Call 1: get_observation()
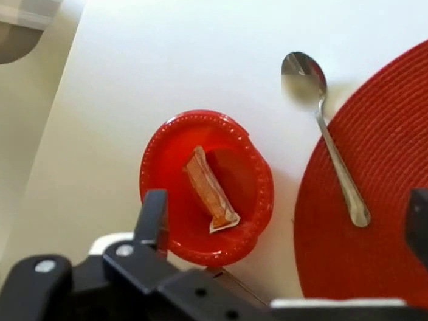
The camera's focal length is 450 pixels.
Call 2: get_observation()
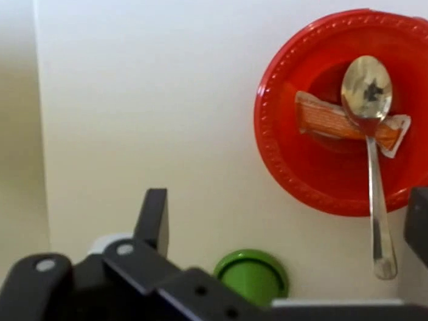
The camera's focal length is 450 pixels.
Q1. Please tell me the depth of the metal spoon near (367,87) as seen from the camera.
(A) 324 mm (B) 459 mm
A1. (A) 324 mm

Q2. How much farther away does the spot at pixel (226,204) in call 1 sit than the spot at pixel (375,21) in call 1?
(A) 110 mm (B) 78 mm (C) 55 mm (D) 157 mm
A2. (B) 78 mm

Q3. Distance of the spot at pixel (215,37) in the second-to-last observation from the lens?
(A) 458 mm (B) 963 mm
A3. (A) 458 mm

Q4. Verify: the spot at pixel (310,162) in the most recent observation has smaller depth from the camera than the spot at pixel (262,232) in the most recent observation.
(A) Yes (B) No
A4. (A) Yes

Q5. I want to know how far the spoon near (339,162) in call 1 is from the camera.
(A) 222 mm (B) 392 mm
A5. (B) 392 mm

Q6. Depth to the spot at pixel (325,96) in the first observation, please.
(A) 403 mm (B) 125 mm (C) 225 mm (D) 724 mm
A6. (A) 403 mm

